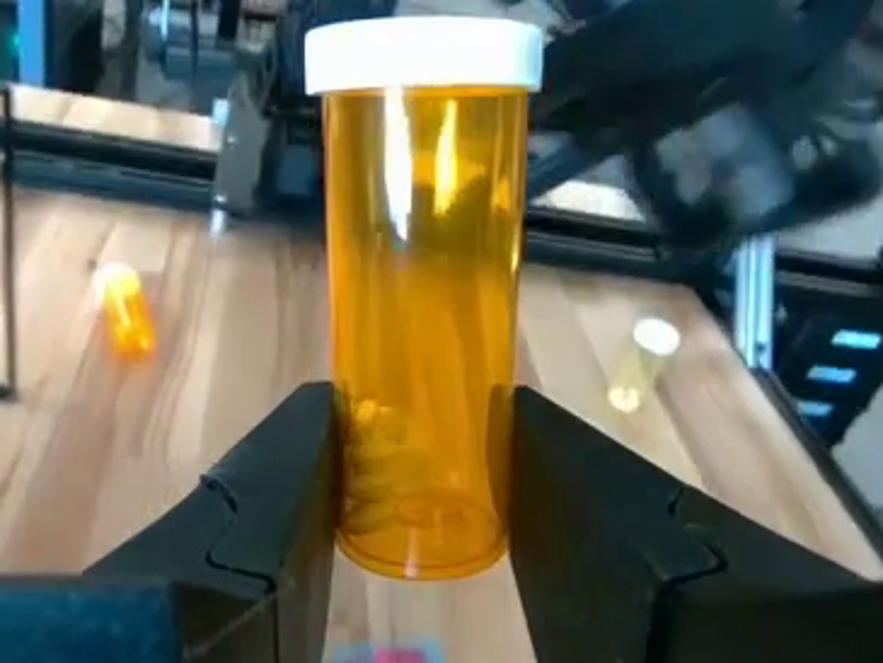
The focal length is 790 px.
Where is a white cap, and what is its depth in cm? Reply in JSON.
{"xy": [388, 52], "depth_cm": 8.7}
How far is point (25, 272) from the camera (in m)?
0.523
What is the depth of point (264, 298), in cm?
55.3
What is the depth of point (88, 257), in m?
0.550
